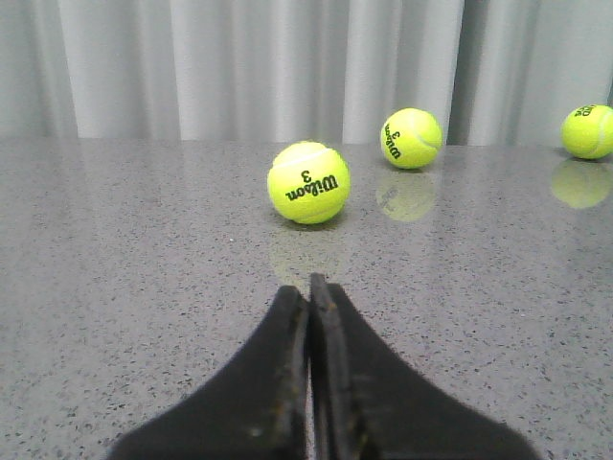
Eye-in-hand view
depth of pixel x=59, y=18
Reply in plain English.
Along the camera's viewing axis, pixel x=59, y=18 is 61.9 centimetres out.
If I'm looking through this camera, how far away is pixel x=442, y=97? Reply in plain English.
From the look of it, pixel x=442, y=97 is 64.2 centimetres from the camera.
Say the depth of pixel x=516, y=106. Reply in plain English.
The distance between the lens and pixel x=516, y=106 is 67.3 centimetres.
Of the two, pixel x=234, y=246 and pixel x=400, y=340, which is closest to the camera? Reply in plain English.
Weighing pixel x=234, y=246 against pixel x=400, y=340 for camera distance, the nearer is pixel x=400, y=340.
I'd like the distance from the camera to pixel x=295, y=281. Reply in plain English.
Along the camera's viewing axis, pixel x=295, y=281 is 31.7 centimetres out.
